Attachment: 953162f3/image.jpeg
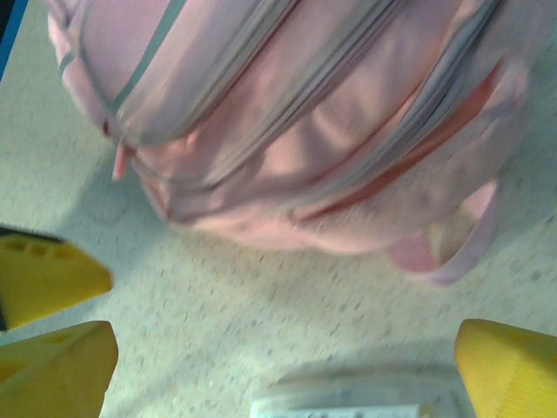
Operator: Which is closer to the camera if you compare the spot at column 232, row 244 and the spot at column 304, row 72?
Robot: Pretty sure it's the spot at column 304, row 72.
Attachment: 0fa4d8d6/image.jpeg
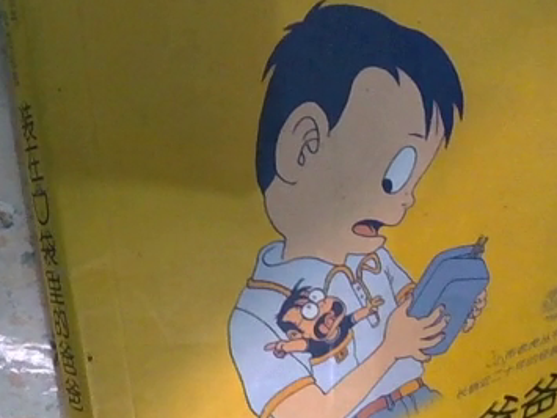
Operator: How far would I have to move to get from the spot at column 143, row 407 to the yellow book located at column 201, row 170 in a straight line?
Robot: roughly 4.8 cm
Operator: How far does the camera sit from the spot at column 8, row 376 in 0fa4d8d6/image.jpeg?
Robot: The spot at column 8, row 376 in 0fa4d8d6/image.jpeg sits about 11.5 cm away.
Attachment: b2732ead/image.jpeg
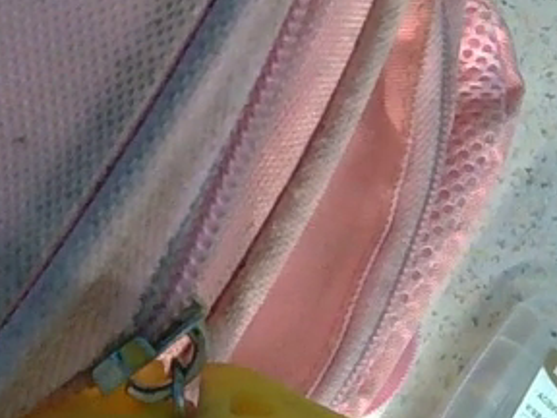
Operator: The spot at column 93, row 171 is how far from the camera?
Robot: Roughly 7.9 cm.
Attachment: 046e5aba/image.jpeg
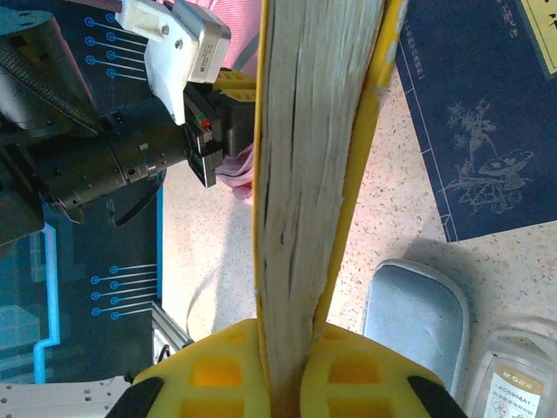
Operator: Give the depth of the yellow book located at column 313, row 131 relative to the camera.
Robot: The yellow book located at column 313, row 131 sits about 5.4 cm away.
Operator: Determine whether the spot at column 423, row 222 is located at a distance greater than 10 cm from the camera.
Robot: yes
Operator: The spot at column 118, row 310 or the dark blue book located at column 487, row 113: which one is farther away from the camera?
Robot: the spot at column 118, row 310
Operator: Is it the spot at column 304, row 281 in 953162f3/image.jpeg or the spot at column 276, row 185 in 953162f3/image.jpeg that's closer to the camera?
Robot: Closer: the spot at column 276, row 185 in 953162f3/image.jpeg
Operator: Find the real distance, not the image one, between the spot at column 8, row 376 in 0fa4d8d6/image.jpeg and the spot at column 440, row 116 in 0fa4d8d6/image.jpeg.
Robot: My estimate is 10.4 cm.
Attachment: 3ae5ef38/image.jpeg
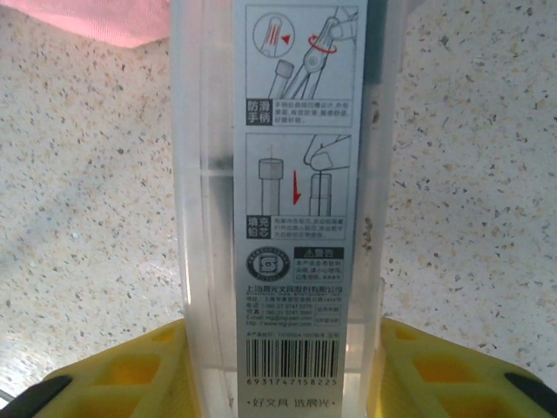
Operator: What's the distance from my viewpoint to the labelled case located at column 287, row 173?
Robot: Somewhere near 6.3 cm.
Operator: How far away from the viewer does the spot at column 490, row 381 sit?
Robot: I'd estimate 6.0 cm.
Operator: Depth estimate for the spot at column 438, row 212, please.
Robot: Approximately 16.1 cm.
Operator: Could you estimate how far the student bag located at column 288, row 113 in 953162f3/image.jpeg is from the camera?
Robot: Approximately 16.6 cm.
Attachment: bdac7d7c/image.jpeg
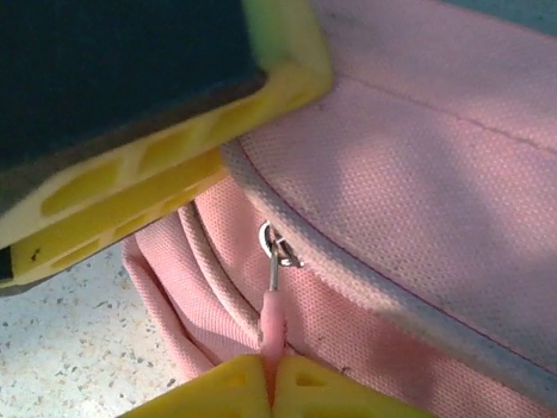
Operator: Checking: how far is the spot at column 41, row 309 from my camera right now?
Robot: That's 21.4 cm.
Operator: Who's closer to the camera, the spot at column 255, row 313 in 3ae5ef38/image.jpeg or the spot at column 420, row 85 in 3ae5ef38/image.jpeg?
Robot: The spot at column 255, row 313 in 3ae5ef38/image.jpeg is closer to the camera.
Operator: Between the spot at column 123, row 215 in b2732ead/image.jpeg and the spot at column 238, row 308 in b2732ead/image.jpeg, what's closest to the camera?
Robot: The spot at column 123, row 215 in b2732ead/image.jpeg is the nearer one.
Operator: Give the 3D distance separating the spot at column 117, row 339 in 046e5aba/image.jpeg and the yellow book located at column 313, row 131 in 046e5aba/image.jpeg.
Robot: Roughly 89.4 cm in a straight line.
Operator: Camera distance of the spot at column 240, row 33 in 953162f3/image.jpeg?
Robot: I'd say 16.3 cm.
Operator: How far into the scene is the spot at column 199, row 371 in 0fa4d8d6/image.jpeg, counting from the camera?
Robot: It's roughly 12.2 cm from the lens.
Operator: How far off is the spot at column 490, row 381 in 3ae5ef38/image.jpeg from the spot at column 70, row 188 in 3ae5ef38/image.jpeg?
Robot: Around 23.2 cm, point to point.
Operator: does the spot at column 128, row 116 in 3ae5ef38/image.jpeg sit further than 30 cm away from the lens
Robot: no
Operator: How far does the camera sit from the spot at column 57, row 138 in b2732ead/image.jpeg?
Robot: Roughly 7.7 cm.
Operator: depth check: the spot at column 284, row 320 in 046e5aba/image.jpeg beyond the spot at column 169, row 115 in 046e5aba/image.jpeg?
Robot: no
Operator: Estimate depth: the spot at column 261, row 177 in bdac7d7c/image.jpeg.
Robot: Estimated at 8.7 cm.
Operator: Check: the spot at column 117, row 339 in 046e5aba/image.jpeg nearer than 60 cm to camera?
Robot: no
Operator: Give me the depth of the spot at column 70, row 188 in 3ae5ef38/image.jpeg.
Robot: 21.2 cm.
